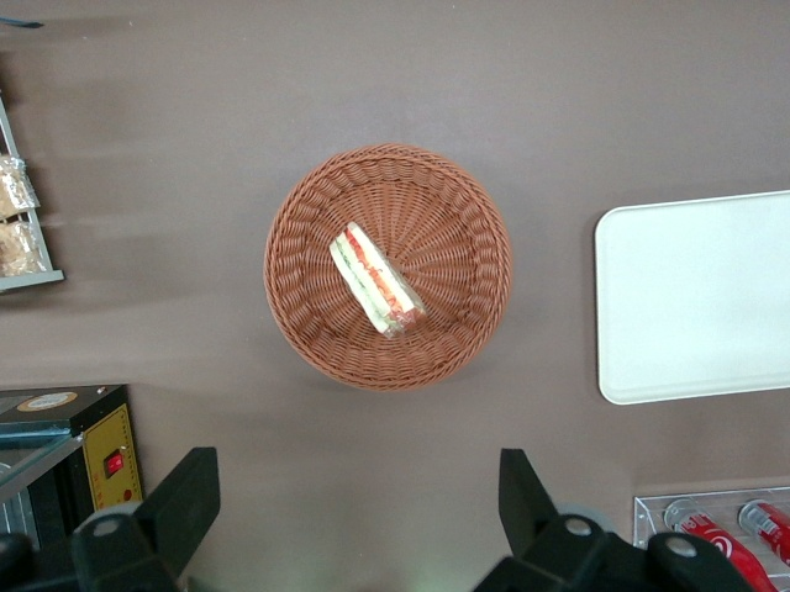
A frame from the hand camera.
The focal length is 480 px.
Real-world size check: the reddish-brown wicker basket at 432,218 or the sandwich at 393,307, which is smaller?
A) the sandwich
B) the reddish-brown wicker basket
A) the sandwich

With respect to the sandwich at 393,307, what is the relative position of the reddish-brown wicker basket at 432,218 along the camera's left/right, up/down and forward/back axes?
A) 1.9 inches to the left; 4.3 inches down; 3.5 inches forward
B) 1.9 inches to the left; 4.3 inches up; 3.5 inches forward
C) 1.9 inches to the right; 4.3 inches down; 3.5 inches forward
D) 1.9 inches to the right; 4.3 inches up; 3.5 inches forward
D) 1.9 inches to the right; 4.3 inches up; 3.5 inches forward

